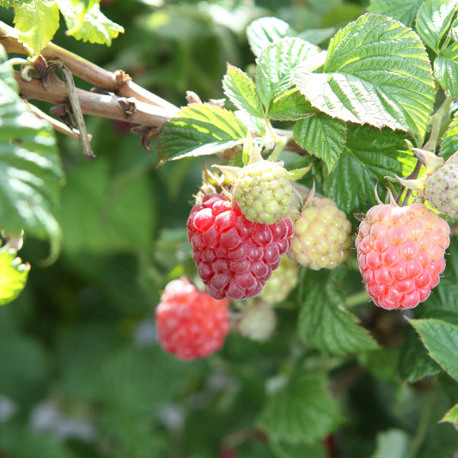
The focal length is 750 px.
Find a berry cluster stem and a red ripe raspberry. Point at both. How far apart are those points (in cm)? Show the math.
Berry cluster stem: pixel (429, 143), depth ≈ 15.2 cm
Red ripe raspberry: pixel (235, 247), depth ≈ 15.0 cm
Gap in the image plane ≈ 4.5 cm
Depth gap = 15.2 − 15.0 = 0.2 cm
Straight-line distance = √(gap in the image plane² + depth gap²) = √(4.5² + 0.2²) = 4.5 cm
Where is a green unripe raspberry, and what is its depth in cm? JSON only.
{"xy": [321, 235], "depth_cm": 15.5}
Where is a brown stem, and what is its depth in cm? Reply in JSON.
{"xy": [95, 103], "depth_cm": 15.5}
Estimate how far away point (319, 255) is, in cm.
15.8
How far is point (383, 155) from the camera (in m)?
0.160
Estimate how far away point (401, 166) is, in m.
0.158
